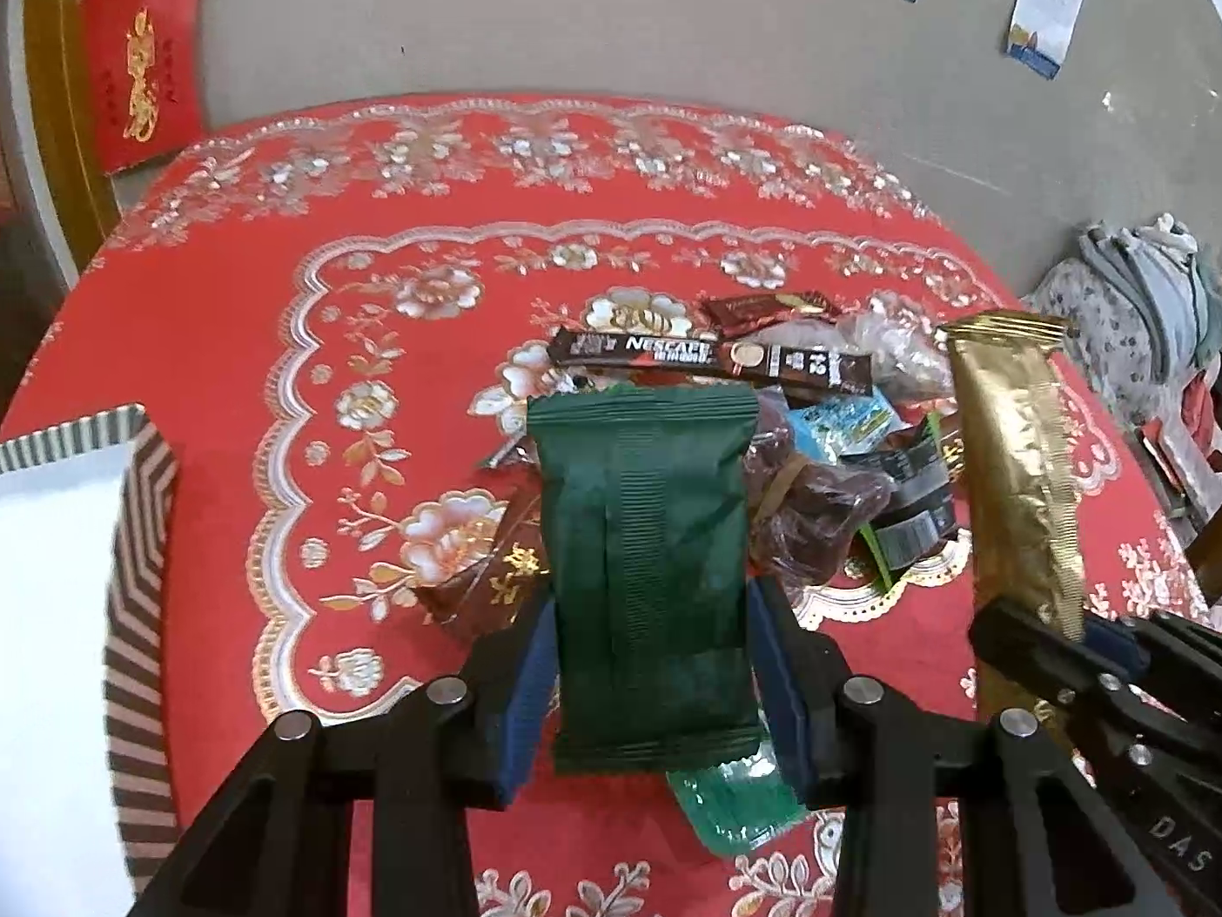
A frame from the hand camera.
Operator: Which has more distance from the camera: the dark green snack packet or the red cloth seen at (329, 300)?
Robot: The red cloth, I'd say.
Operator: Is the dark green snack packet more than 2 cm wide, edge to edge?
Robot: yes
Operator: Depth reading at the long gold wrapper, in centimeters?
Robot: 12.6 cm.
